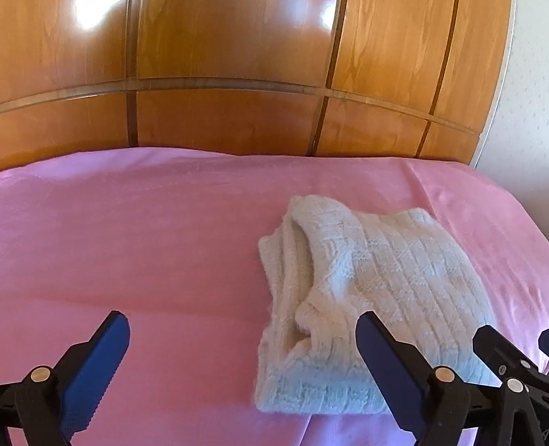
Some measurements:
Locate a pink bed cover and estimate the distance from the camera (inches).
(57,251), 10.2 inches
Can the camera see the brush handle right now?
no
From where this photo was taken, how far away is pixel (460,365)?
about 6.7 inches
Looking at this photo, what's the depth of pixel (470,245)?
about 16.2 inches
